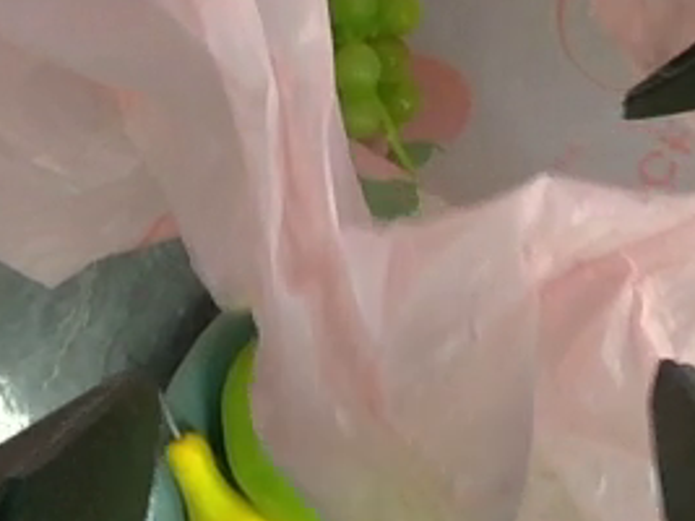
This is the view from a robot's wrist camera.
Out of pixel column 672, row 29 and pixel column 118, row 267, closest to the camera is pixel column 672, row 29.
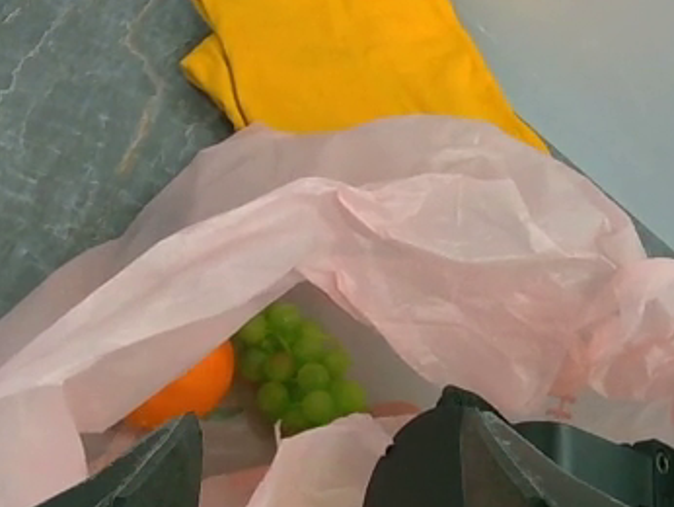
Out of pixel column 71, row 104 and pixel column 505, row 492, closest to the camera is pixel column 505, row 492.
